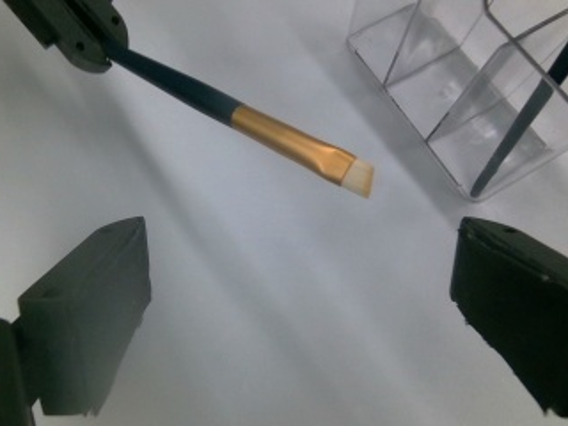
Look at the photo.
Q: Along the viewing direction, how far away is pixel <279, 116>?
A: approximately 8.9 inches
Q: am i right that pixel <176, 25> is further from camera than pixel <389, 274>
(yes/no)
A: yes
Q: Please report the distance between the lens and pixel <61, 158>.
A: approximately 8.6 inches
Q: please estimate depth for pixel <43, 112>
A: approximately 9.0 inches
Q: How far does pixel <229, 343> sit from pixel <61, 158>?
A: approximately 5.7 inches
Q: How far does pixel <229, 343> lie from the point of view of this shot?
A: approximately 7.5 inches
Q: Determine whether pixel <538, 70> is positioned at a distance of less than 10 inches from the camera. (yes/no)
A: yes
